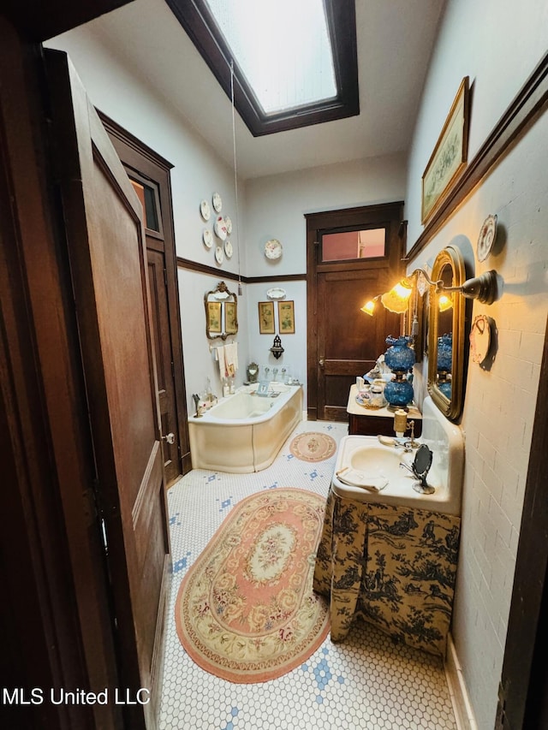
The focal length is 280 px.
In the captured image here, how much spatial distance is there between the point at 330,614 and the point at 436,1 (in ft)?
11.6

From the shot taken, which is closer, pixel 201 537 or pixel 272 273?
pixel 201 537

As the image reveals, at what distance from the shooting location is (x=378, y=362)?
3.08 metres

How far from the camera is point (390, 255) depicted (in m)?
3.41

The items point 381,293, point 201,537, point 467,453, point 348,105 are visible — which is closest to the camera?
point 467,453

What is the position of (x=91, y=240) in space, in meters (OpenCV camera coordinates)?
(-0.42, -0.28, 0.63)

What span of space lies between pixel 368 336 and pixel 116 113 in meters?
3.22

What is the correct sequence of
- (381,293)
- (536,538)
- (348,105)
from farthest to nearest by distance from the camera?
1. (381,293)
2. (348,105)
3. (536,538)

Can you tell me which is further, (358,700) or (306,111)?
(306,111)

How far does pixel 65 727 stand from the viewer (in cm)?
65

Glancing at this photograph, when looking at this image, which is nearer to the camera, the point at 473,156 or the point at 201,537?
the point at 473,156

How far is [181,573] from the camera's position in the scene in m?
1.66

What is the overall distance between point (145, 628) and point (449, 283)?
187 cm

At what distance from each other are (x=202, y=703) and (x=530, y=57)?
237 cm

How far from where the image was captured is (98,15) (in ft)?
1.67

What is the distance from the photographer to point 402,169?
3.26 meters

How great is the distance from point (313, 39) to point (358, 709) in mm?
3762

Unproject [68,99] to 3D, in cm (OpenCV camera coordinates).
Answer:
(-43, -55, 57)

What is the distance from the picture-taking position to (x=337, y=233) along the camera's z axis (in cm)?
365

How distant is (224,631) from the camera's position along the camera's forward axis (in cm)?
135

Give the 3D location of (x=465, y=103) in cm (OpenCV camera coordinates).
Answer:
(81, -111, 117)

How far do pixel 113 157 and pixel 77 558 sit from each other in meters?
1.15

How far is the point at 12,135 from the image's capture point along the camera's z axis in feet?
1.64
